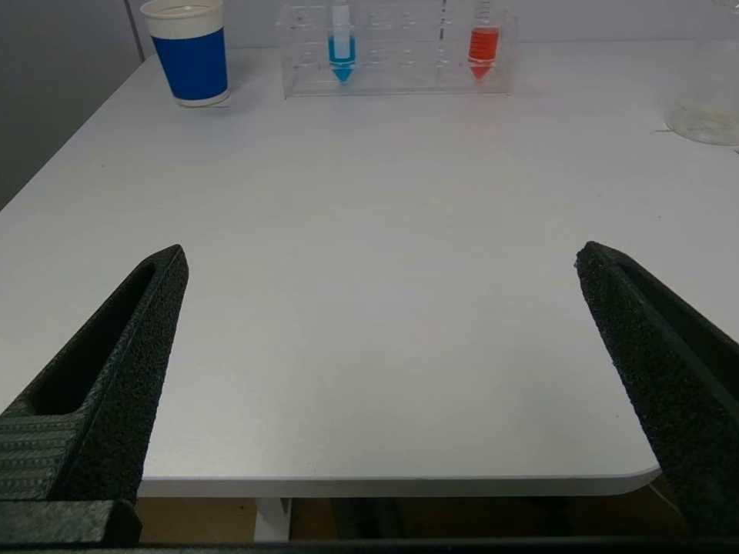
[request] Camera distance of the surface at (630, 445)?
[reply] about 9.0 inches
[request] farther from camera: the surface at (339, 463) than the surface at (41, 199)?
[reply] nope
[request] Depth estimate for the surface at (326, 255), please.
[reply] about 13.0 inches
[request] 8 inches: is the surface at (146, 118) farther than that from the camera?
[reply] yep
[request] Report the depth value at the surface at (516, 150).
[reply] about 17.1 inches
